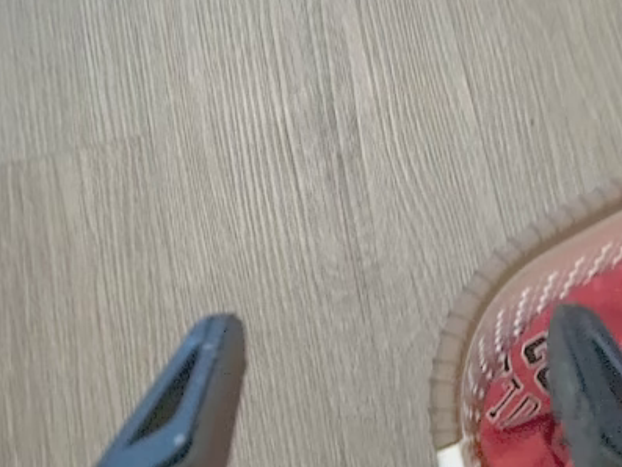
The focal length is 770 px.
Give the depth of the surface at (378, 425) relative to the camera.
Roughly 389 mm from the viewpoint.
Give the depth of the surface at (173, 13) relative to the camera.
Roughly 463 mm from the viewpoint.
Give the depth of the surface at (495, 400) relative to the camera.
Roughly 334 mm from the viewpoint.
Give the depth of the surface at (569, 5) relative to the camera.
Roughly 425 mm from the viewpoint.
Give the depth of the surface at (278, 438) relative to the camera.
Roughly 396 mm from the viewpoint.
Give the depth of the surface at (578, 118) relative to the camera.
Roughly 409 mm from the viewpoint.
